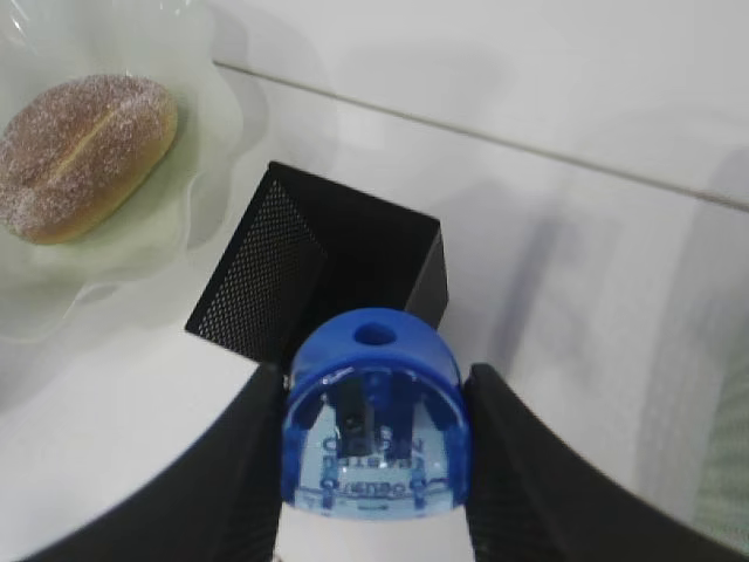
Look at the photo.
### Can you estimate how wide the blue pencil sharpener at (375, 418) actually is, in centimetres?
3.1 centimetres

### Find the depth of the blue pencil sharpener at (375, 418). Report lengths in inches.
3.8 inches

